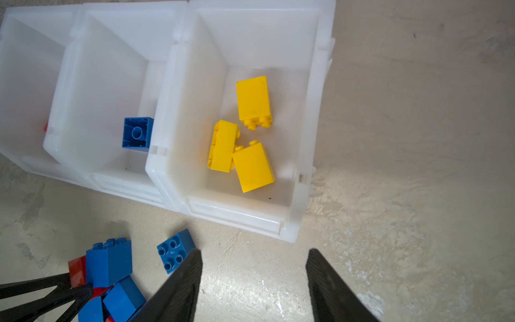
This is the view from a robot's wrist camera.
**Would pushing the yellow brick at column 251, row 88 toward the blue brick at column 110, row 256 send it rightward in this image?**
No.

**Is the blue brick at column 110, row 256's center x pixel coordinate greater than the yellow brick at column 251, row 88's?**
No.

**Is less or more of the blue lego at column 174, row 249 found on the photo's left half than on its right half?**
More.

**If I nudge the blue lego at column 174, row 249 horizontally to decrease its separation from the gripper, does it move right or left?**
Right.

